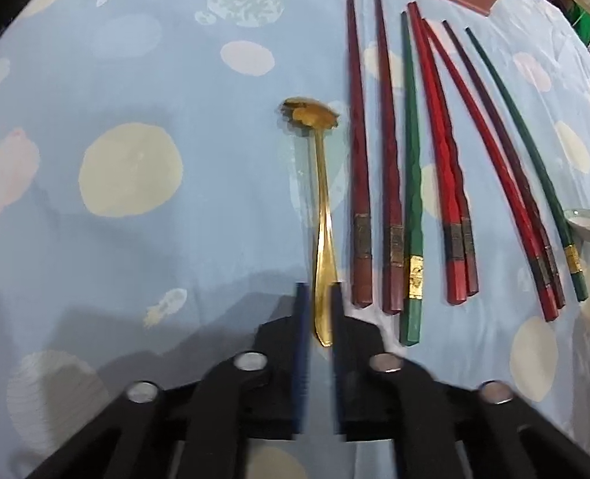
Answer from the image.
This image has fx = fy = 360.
Q: Given 11 inches, is pixel (280, 62) nearer the camera than that?
A: Yes.
Q: Work out whether pixel (147, 55) or pixel (462, 151) is the more distant one.
A: Pixel (462, 151).
Q: Please tell me the depth of pixel (544, 164) as seen from the camera.
A: 8.2 inches.
